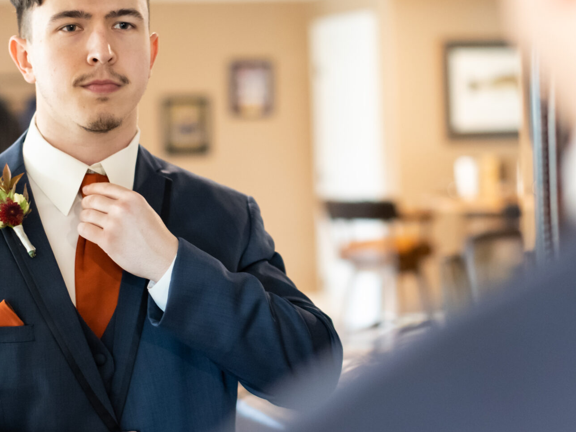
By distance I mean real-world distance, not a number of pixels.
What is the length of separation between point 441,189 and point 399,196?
5cm

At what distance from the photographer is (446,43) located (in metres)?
0.88

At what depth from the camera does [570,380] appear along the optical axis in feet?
1.35

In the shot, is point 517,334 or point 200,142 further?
point 200,142

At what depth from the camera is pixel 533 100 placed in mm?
906

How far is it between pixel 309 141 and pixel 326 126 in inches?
1.0

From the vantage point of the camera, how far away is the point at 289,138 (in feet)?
2.90

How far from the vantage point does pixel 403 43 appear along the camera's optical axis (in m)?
0.88

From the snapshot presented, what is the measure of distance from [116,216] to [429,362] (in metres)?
0.49

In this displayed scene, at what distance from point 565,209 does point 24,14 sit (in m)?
0.60

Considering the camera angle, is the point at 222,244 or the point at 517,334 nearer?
the point at 517,334

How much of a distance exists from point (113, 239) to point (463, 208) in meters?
0.37

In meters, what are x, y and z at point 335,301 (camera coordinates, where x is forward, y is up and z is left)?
(0.89, -0.09, -0.05)

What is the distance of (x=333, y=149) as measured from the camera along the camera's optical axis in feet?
2.91

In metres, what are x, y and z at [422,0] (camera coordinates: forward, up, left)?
(0.87, 0.22, -0.14)

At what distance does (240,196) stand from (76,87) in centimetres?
20

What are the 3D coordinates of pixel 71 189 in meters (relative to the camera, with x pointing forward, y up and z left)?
(0.85, 0.03, 0.22)

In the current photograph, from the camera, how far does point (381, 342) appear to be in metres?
0.88

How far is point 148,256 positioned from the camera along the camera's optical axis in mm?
837

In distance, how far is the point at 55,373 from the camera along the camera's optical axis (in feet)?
2.75

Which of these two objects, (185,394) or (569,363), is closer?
(569,363)
